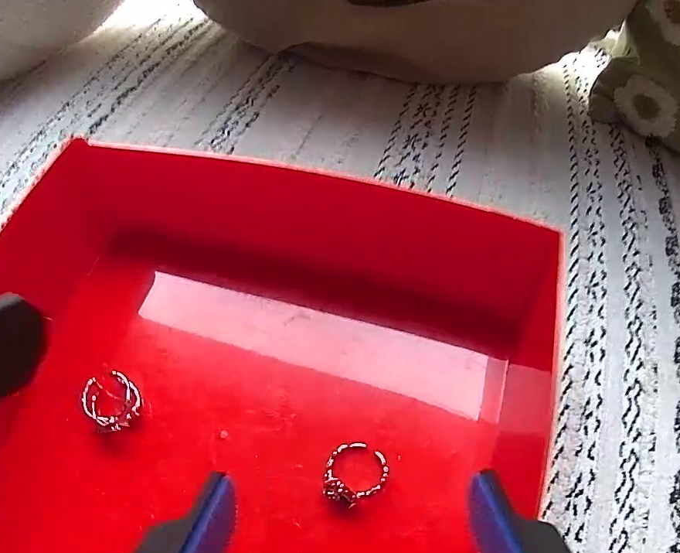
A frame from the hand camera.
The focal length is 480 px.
Of the two, the point at 132,11 and the point at 622,247, the farther is the point at 132,11.
The picture puts the point at 358,326 at a depth of 7.5 in.
The depth of the point at 331,462 is 6.3 in.
Measured from the camera, the point at 598,452 is 6.3 in away.
Seen from the camera, the point at 67,49 lies at a depth of 14.6 in.
Looking through the camera, the point at 605,166 is about 10.1 in away.
